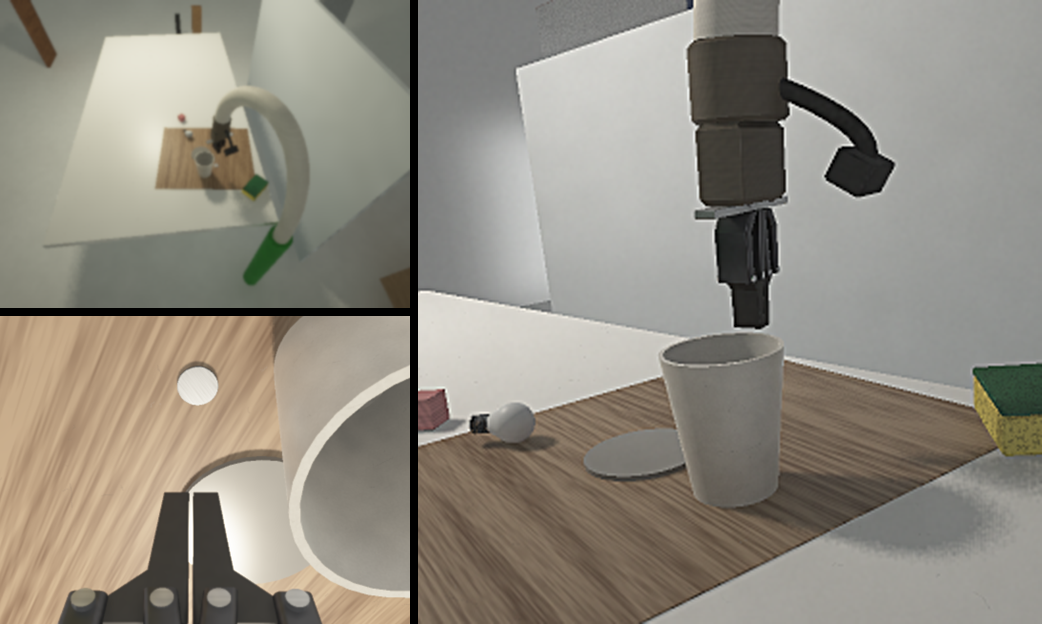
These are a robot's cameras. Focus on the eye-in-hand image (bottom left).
From where the camera is, is the coaster located at x=253, y=517 the more distant one compared to the coin located at x=198, y=385? Answer yes or no. Answer: Yes.
How far back from the surface at x=328, y=380 is the surface at x=395, y=563 along the optical axis? Answer: 1.1 in.
depth of the cup located at x=395, y=454 Answer: 7.2 in.
what depth is the surface at x=4, y=591 at Answer: 11.0 in.
